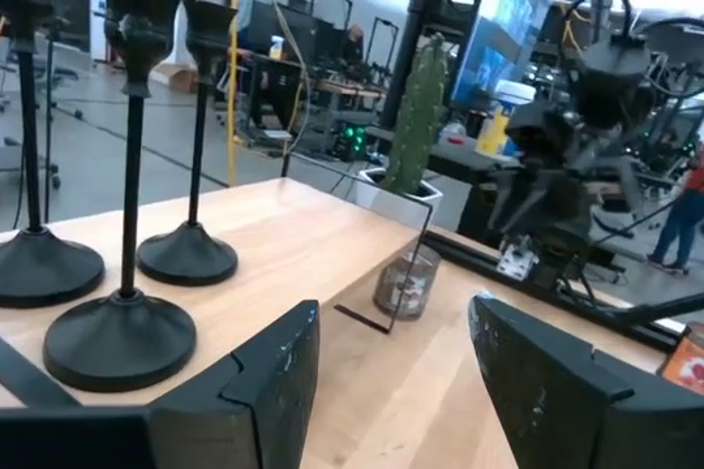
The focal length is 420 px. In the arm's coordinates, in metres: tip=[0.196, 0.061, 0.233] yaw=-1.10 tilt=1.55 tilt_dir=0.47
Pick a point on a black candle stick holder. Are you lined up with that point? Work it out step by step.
Black candle stick holder: pixel (119, 345)
Going straight down, the gripper lands: below the image
Error right in the image: about -0.100 m
Error up in the image: about 0.070 m
Image right, in the arm's axes = (cos(yaw), sin(yaw)) = (cos(-1.10), sin(-1.10)) = (0.454, -0.891)
Image up, in the arm's axes = (-sin(yaw), cos(yaw)) = (0.891, 0.454)
Move = error right * image right + error up * image up = -0.100 * (0.454, -0.891) + 0.070 * (0.891, 0.454) = (0.017, 0.121) m
Goal = tip + move = (0.196, 0.061) + (0.017, 0.121) = (0.213, 0.182) m
Distance to move = sqrt(0.017^2 + 0.121^2) = 0.122 m
Lined up (within 0.02 m)? 0.122 >= 0.02, so no
